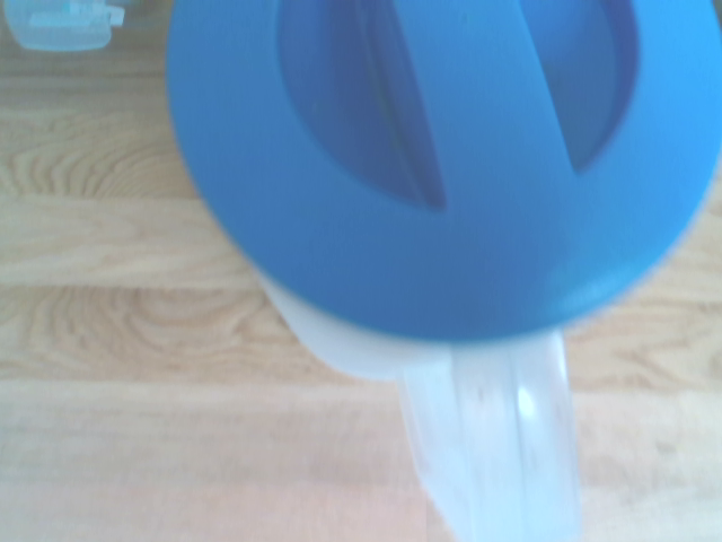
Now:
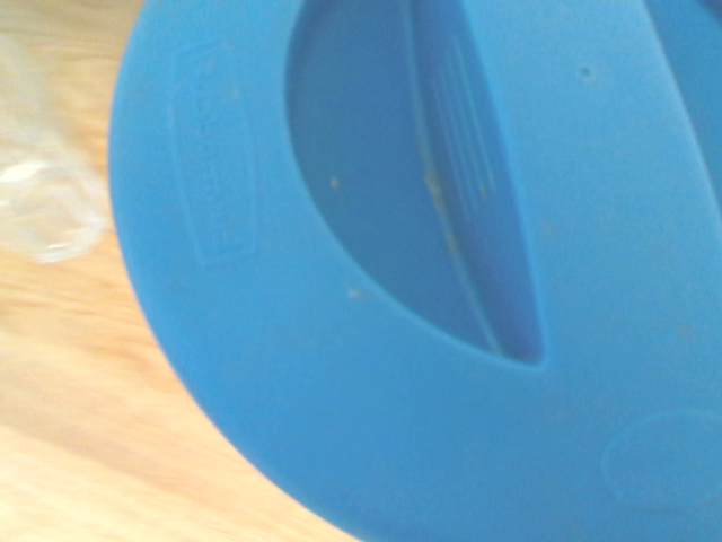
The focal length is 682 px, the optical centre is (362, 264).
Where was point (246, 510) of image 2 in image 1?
out of view
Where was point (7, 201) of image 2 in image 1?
out of view
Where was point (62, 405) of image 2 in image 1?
out of view
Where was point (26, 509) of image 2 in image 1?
out of view
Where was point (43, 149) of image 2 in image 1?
out of view
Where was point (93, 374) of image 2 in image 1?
out of view
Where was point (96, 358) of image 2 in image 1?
out of view
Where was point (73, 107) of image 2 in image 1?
out of view
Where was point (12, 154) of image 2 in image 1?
out of view
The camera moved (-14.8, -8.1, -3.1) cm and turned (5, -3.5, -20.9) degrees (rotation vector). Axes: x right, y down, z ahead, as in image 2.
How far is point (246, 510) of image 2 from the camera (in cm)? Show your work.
Match in image 1: out of view, so can't triangulate
Depth ~ 39.2 cm
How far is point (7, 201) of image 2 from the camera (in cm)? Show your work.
Match in image 1: out of view, so can't triangulate
Depth ~ 40.4 cm
